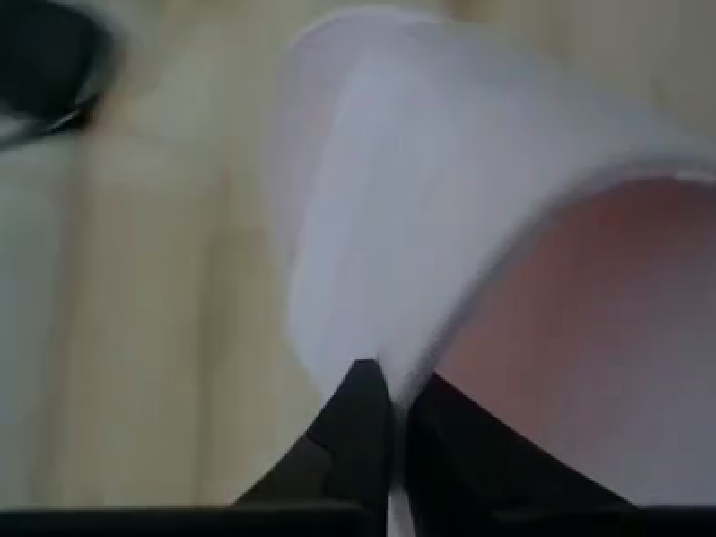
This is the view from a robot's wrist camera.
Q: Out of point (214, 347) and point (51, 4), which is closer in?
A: Point (214, 347) is closer.
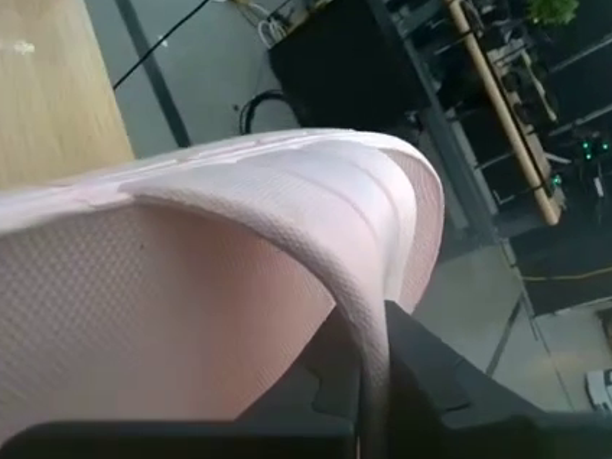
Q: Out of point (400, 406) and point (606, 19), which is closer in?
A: Point (400, 406) is closer.
